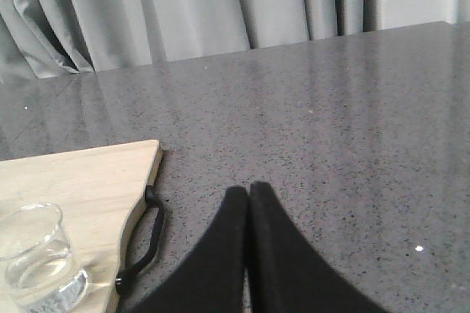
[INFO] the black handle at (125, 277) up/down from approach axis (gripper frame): down by 0.151m
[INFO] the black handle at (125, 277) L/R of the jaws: left
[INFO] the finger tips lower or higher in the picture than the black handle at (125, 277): higher
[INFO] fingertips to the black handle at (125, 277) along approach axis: 0.138m
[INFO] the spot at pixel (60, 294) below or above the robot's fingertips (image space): below
